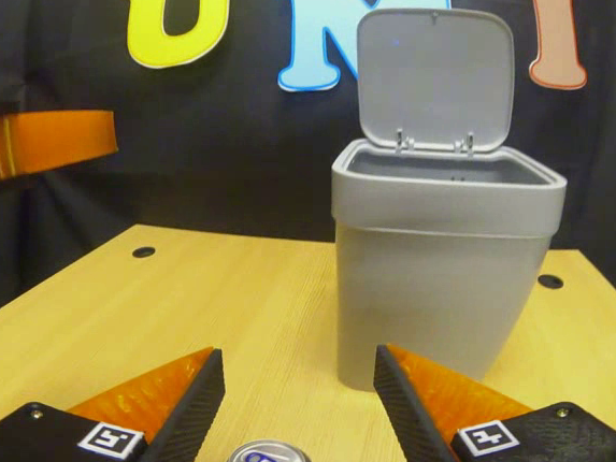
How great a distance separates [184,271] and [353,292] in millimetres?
387

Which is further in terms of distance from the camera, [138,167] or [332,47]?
[138,167]

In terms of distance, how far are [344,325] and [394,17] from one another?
0.388 meters

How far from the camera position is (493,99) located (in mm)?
344

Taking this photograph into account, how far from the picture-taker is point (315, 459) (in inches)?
9.95

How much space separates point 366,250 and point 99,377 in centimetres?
35.4

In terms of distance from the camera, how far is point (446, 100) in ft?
1.194

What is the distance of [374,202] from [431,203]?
4.1 centimetres

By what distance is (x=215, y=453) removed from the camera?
0.826 feet

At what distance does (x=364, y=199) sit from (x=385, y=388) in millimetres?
151

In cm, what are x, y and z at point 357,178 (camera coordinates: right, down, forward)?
(3.5, -4.1, 23.6)

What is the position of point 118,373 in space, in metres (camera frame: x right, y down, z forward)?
(-0.225, 0.200, 0.334)

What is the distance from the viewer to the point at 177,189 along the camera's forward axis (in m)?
0.739

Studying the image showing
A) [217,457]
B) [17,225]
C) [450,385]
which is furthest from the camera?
[17,225]

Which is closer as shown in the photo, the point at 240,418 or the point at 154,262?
the point at 240,418

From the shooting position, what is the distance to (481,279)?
243 mm

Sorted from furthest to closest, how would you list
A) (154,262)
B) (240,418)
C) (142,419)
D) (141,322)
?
1. (154,262)
2. (141,322)
3. (240,418)
4. (142,419)

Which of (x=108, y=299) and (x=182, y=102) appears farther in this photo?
(x=182, y=102)

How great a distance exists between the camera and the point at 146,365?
1.161ft

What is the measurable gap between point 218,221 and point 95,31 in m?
0.647

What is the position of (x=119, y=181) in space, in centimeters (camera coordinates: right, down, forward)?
(-47.2, -13.5, 75.5)

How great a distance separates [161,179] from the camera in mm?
734

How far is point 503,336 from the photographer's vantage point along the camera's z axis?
0.272 m
